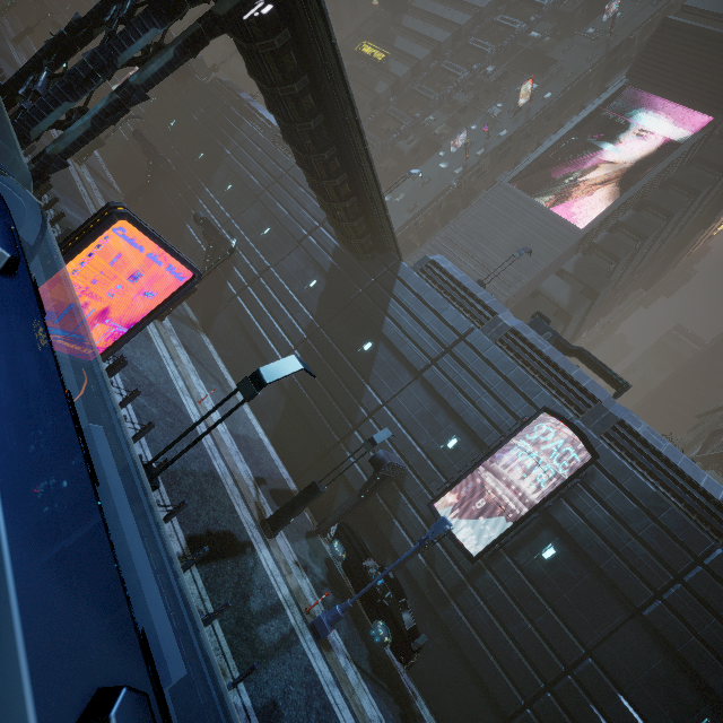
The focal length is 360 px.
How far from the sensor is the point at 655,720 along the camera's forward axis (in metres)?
11.9

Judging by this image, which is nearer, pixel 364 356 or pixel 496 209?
pixel 364 356

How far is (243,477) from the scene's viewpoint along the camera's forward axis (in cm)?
1429

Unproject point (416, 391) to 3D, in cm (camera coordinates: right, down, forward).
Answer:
(272, 149, 1795)

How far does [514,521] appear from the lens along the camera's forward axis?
14.4 meters

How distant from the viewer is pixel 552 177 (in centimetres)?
4775

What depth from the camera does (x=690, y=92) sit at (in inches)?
1211

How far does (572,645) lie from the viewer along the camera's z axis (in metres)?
13.0

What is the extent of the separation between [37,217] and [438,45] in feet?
151

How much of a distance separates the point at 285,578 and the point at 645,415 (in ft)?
309

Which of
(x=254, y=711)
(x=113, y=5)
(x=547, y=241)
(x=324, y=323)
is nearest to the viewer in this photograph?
(x=254, y=711)

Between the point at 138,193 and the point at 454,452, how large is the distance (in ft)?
103

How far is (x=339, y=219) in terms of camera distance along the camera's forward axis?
18281 mm

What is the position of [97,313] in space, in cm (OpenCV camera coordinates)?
(-845, -154, 1158)

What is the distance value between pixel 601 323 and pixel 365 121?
185 feet

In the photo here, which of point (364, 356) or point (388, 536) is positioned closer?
point (388, 536)

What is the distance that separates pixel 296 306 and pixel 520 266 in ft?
65.1

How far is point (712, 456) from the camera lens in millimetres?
30594

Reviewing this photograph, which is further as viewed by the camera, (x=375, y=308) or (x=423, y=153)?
(x=423, y=153)

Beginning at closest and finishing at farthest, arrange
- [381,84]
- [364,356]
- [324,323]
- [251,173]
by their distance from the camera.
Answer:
[364,356] → [324,323] → [251,173] → [381,84]

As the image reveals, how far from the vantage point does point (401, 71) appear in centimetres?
4056

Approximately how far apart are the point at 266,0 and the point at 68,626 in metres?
14.9

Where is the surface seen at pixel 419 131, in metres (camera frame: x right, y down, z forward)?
(6.57, -25.95, 40.81)
